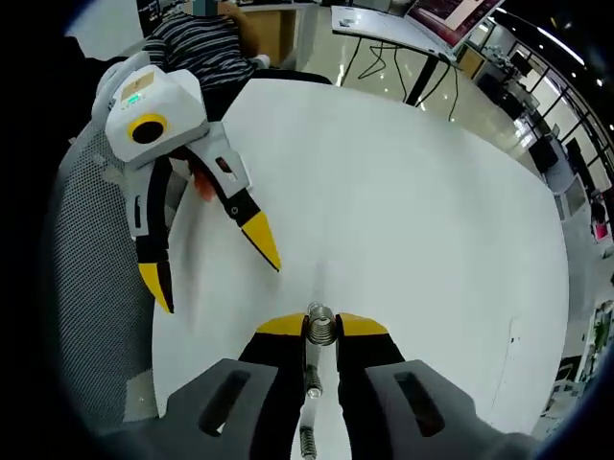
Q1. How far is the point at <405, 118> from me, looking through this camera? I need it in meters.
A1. Roughly 0.338 m from the viewpoint.

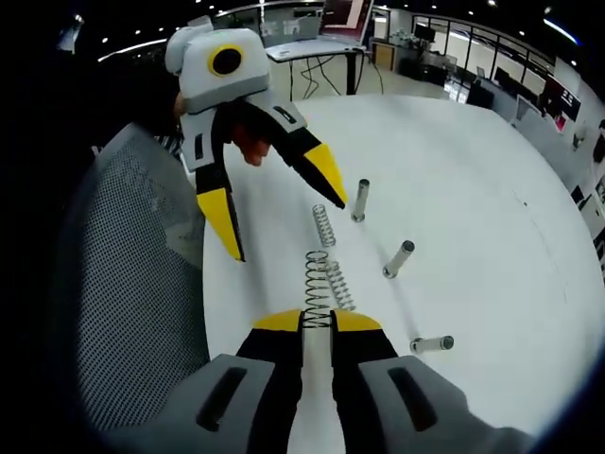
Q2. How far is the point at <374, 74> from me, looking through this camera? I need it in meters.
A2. Roughly 3.047 m from the viewpoint.

